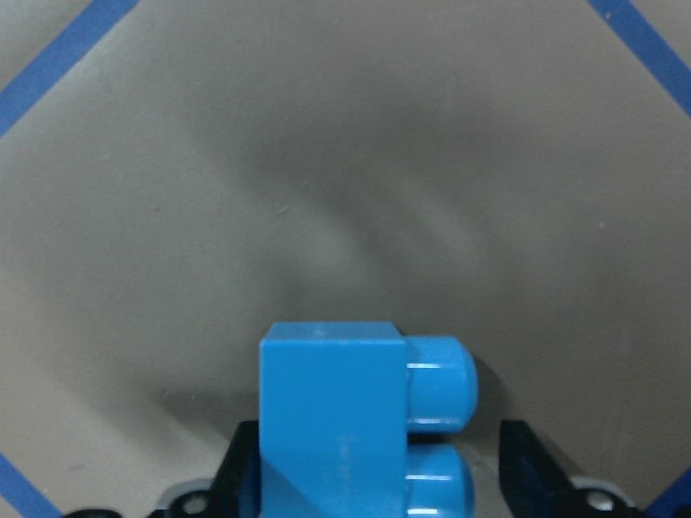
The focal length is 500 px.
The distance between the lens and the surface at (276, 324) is 153 mm.
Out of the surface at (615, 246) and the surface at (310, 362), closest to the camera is the surface at (310, 362).
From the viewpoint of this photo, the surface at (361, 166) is 155 mm away.
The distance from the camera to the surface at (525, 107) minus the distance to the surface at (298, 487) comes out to 31 mm.
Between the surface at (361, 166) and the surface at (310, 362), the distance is 64 mm.
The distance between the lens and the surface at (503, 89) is 155 mm.
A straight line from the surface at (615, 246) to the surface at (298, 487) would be 119 mm long.
